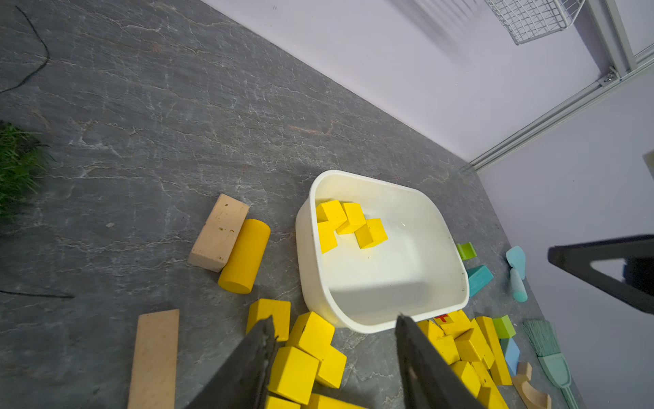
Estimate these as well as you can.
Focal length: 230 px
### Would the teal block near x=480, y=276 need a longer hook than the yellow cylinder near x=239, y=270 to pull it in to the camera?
yes

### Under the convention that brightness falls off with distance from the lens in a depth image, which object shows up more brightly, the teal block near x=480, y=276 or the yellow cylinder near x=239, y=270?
the yellow cylinder

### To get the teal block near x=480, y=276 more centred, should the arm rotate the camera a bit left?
no

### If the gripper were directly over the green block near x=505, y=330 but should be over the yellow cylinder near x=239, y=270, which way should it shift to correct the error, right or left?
left

